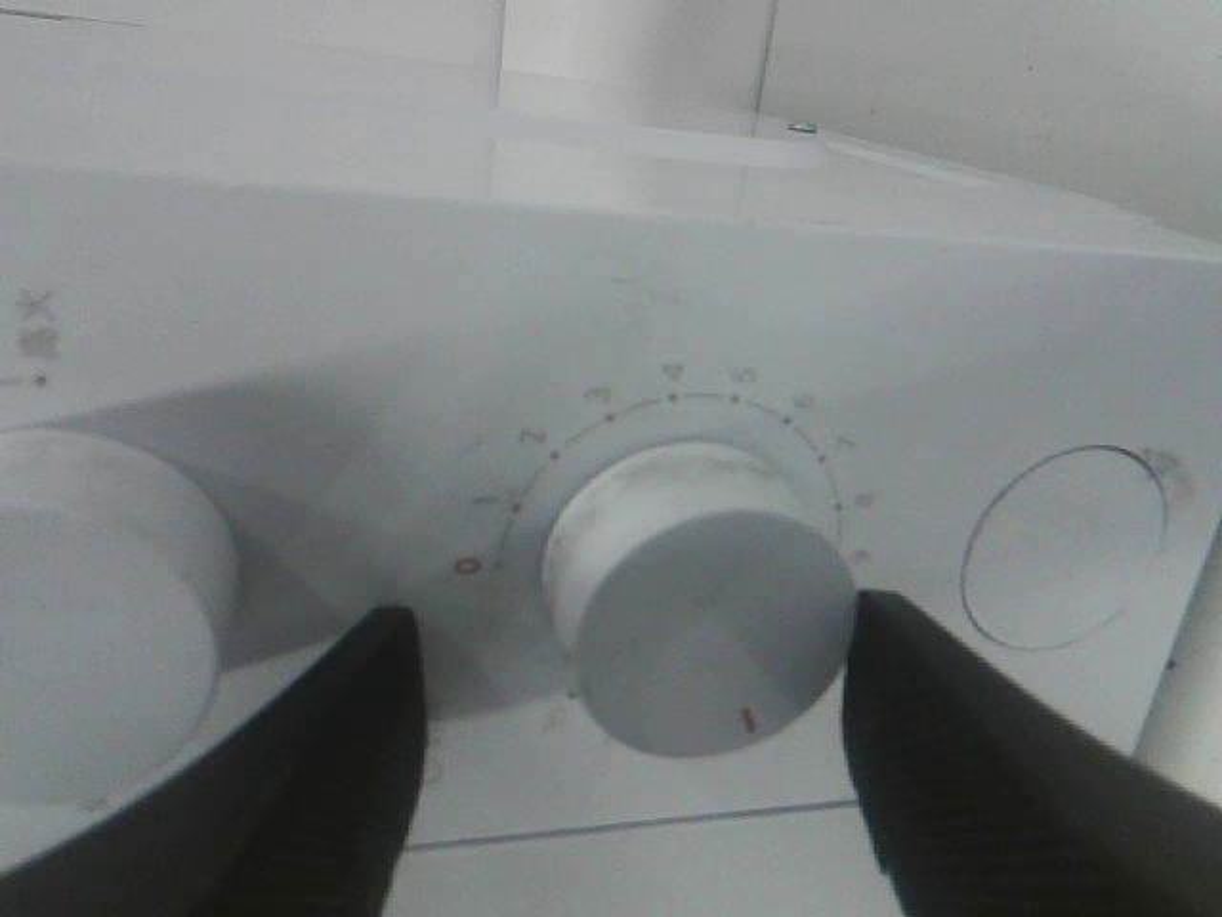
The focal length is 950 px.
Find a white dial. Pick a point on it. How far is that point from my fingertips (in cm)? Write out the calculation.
Where the fingertips would meet: at (612, 672), depth ≈ 12.0 cm
White dial: at (697, 619), depth ≈ 11.4 cm
Forward = object depth − fingertip depth = 11.4 − 12.0 = -0.6 cm
Right of the fingertips ≈ 1.0 cm
Down from the fingertips ≈ -0.8 cm
Total distance = √(forward² + right² + down²) = √((-0.6)² + 1.0² + (-0.8)²) = 1.4 cm
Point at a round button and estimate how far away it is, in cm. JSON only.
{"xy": [1064, 545], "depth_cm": 14.4}
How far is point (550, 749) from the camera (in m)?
0.137
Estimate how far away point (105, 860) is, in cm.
6.4
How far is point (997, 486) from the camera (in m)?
0.137
